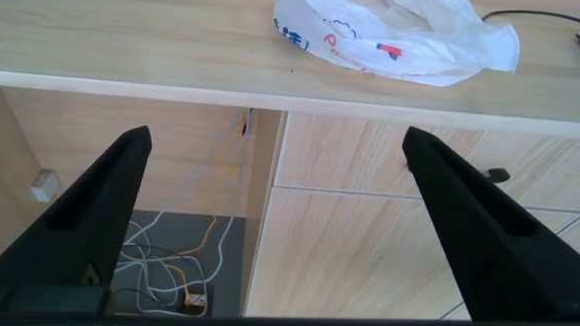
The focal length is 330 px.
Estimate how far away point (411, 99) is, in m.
0.362
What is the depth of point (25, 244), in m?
0.074
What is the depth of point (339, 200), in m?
0.458
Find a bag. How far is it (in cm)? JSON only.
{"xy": [419, 16], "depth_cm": 45.7}
